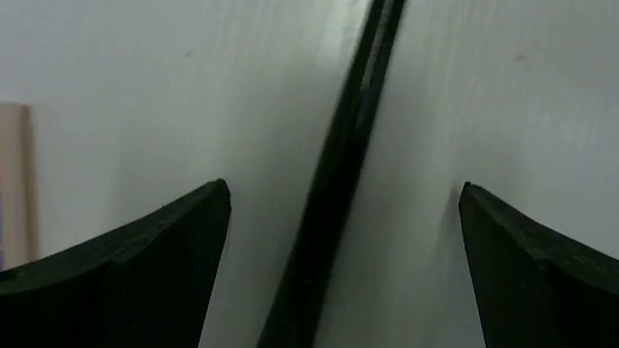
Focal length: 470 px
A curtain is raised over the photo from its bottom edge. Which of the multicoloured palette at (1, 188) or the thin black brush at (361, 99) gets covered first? The multicoloured palette
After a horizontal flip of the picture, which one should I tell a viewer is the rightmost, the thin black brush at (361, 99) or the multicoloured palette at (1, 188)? The multicoloured palette
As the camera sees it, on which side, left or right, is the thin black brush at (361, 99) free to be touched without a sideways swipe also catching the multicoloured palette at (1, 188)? Right
